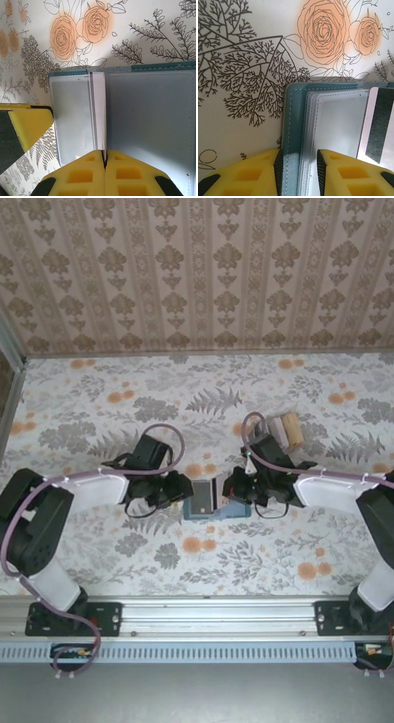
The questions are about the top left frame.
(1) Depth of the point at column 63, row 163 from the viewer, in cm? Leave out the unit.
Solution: 18.9
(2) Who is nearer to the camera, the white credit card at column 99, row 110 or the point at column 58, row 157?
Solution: white credit card at column 99, row 110
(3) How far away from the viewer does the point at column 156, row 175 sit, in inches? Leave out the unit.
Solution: 2.5
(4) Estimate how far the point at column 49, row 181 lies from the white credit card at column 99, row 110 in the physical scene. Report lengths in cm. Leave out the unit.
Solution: 7.6
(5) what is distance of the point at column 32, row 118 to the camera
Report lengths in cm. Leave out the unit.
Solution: 13.7
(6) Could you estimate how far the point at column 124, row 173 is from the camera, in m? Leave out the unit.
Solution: 0.072
